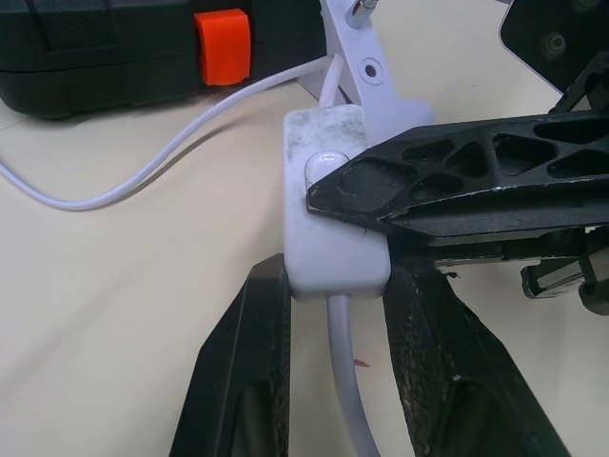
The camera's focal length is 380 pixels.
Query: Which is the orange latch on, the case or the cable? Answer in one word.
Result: Case
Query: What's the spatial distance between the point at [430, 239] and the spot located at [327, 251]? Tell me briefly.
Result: roughly 2.2 cm
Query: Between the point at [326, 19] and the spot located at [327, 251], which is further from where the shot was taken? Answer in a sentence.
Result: I'd go with the point at [326, 19].
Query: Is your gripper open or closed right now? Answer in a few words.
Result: Closed on an object
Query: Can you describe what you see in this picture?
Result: Black gripper fingers are holding a white block-shaped object with a white cable running from it, above a pale surface with a black case in the background.
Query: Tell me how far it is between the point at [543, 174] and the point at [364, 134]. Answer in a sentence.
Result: It comes to 4.2 cm.
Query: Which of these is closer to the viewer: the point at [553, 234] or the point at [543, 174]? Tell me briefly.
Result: Closer: the point at [543, 174]
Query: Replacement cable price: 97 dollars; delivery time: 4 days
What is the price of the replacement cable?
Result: The replacement cable costs 97 dollars.
